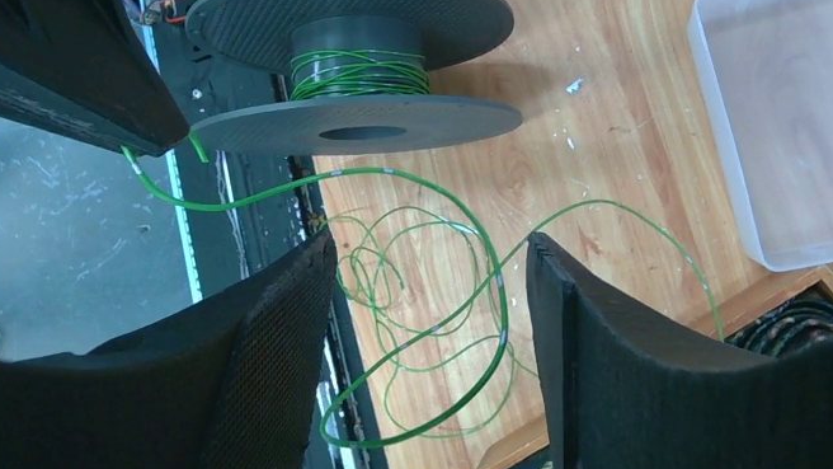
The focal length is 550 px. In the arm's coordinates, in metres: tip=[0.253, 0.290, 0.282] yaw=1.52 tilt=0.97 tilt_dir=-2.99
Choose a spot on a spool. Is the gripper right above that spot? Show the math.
Spool: pixel (386, 23)
Spot straight below the gripper: (549, 224)
Error right in the image: about -0.075 m
Error up in the image: about 0.114 m
Image right, in the arm's axes = (cos(yaw), sin(yaw)) = (cos(1.52), sin(1.52)) = (0.051, 0.999)
Image up, in the arm's axes = (-sin(yaw), cos(yaw)) = (-0.999, 0.051)
Move = error right * image right + error up * image up = -0.075 * (0.051, 0.999) + 0.114 * (-0.999, 0.051) = (-0.118, -0.069) m
Goal = tip + move = (0.253, 0.290) + (-0.118, -0.069) = (0.135, 0.221) m
Distance to move = sqrt((-0.118)^2 + (-0.069)^2) = 0.137 m
Lined up (within 0.02 m)? 0.137 >= 0.02, so no
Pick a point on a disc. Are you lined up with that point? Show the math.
Disc: pixel (244, 18)
Spot straight below the gripper: (549, 224)
Error right in the image: about -0.142 m
Error up in the image: about 0.112 m
Image right, in the arm's axes = (cos(yaw), sin(yaw)) = (cos(1.52), sin(1.52)) = (0.051, 0.999)
Image up, in the arm's axes = (-sin(yaw), cos(yaw)) = (-0.999, 0.051)
Move = error right * image right + error up * image up = -0.142 * (0.051, 0.999) + 0.112 * (-0.999, 0.051) = (-0.119, -0.136) m
Goal = tip + move = (0.253, 0.290) + (-0.119, -0.136) = (0.134, 0.154) m
Distance to move = sqrt((-0.119)^2 + (-0.136)^2) = 0.181 m
Lined up (within 0.02 m)? 0.181 >= 0.02, so no
